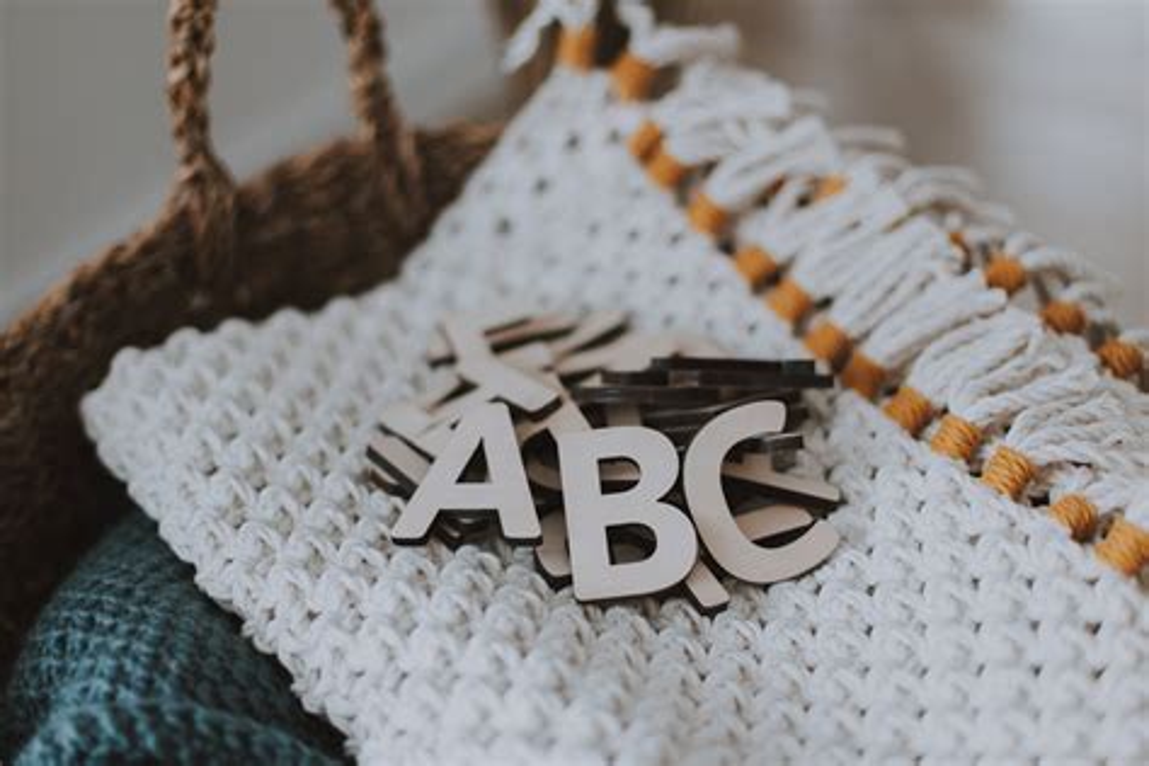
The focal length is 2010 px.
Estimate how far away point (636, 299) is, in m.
0.600
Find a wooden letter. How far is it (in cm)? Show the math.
Pixel: (718, 505)
Endpoints: (711, 422), (776, 580)
Size in pixels = √((776 − 711)² + (580 − 422)²) = 171 px
Physical size ≈ 4.4 cm
Distance from the camera = focal length × physical size ÷ size in pixels = 2010 × 4.4 ÷ 171 = 51.7 cm
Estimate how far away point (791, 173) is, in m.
0.589
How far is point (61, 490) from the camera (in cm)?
58.5
